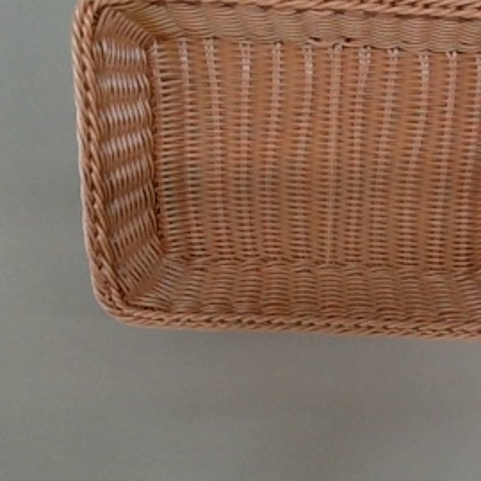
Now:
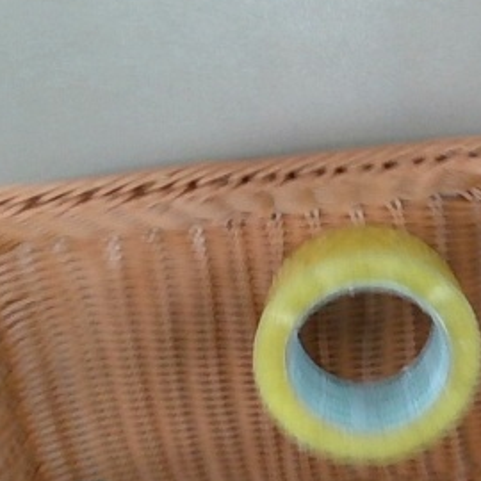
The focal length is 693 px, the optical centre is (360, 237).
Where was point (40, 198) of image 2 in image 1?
out of view
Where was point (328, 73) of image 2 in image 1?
out of view
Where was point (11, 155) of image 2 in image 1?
out of view
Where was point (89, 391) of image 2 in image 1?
[207, 159]
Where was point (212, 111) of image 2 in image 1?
out of view
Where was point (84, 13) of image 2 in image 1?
out of view
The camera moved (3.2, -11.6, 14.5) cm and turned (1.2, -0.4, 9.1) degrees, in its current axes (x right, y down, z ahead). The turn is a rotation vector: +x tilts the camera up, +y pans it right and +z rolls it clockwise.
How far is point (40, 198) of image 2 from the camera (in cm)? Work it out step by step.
Match in image 1: out of view, so can't triangulate
Depth by eye ≈ 30.1 cm
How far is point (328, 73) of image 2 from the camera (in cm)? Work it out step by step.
Match in image 1: out of view, so can't triangulate
Depth by eye ≈ 35.6 cm
